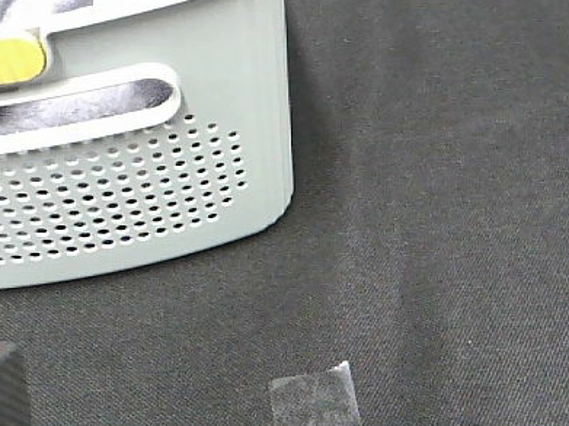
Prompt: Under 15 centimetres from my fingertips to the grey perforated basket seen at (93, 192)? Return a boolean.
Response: false

